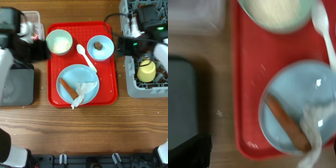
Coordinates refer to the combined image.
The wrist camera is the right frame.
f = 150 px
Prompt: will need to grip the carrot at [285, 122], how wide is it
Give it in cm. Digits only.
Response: 2.7

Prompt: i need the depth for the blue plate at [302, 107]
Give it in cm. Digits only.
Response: 30.9

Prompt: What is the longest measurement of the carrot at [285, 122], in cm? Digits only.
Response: 13.0

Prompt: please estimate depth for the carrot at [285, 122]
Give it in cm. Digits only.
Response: 28.0

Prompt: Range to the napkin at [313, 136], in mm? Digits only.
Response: 283

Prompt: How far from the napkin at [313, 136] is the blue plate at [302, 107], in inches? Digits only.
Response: 2.3

